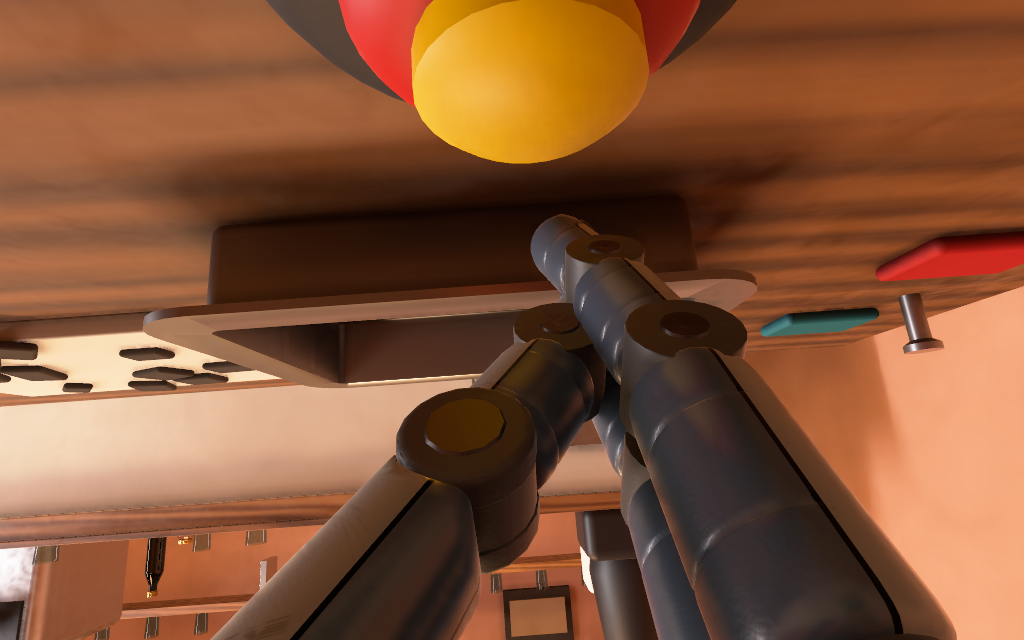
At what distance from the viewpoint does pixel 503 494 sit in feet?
0.23

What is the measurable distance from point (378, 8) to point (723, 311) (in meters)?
0.08

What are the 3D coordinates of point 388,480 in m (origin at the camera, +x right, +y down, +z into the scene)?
(-0.016, 0.021, 0.068)

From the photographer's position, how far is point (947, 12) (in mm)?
145

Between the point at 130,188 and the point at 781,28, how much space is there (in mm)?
233

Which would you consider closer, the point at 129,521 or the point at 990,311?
the point at 990,311

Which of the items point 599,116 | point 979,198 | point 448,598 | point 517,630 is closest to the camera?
point 448,598

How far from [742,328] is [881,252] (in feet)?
1.12

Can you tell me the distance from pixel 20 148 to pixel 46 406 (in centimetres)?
234.0

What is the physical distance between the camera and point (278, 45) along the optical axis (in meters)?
0.14

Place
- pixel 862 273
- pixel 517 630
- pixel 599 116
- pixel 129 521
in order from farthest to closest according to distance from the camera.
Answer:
pixel 517 630
pixel 129 521
pixel 862 273
pixel 599 116

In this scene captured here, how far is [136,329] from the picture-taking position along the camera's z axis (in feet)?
1.14

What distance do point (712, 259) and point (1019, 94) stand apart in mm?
161

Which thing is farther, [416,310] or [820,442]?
[820,442]

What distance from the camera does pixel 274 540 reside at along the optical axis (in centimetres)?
444.4

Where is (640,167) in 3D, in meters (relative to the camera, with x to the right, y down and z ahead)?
(0.053, -0.063, 0.215)

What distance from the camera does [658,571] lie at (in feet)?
0.24

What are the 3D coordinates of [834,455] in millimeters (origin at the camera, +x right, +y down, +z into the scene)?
(1330, 559, 2147)

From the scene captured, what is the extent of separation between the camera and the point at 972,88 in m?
0.18

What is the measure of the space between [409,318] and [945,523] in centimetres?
196.7

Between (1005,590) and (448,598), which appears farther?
(1005,590)

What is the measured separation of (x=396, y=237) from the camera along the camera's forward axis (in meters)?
0.23

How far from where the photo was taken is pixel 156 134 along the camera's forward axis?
17.2 centimetres
